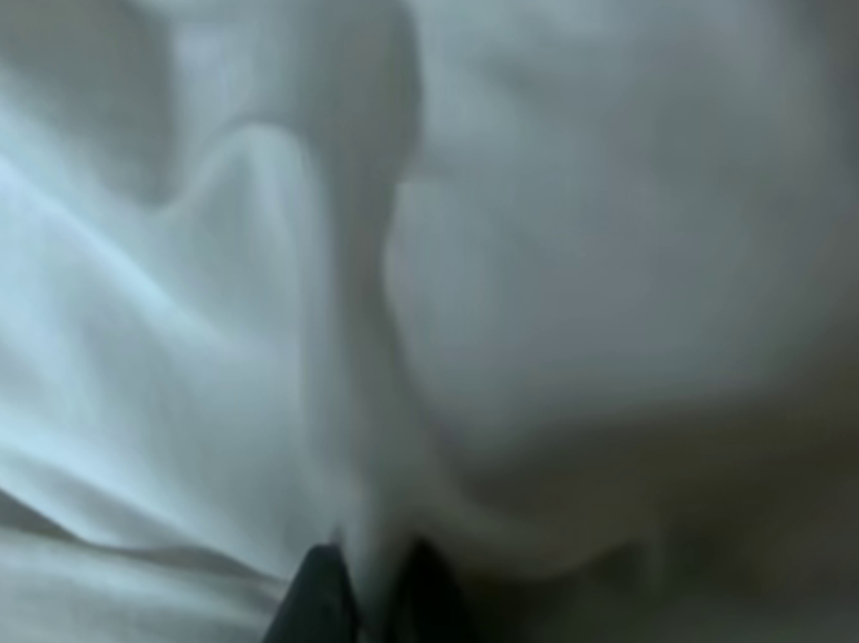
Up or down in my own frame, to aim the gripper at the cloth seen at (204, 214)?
Up
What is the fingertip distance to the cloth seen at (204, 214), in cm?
Roughly 5.5 cm
